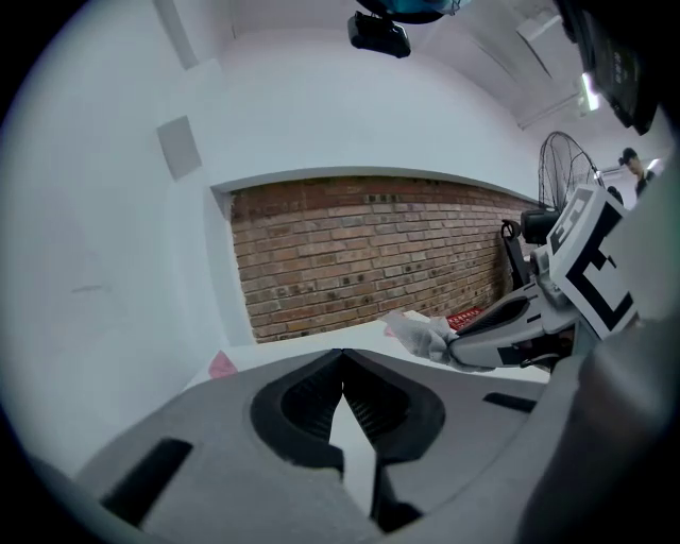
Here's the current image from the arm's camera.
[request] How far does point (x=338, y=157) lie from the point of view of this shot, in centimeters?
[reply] Somewhere near 62 cm.
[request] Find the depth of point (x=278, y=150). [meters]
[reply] Somewhere near 0.57 m.
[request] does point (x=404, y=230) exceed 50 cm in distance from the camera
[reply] Yes.
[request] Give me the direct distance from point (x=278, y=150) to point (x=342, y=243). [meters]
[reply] About 0.52 m, straight-line.
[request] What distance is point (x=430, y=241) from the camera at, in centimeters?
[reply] 90 cm, roughly.
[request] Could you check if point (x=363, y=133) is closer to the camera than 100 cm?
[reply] Yes.
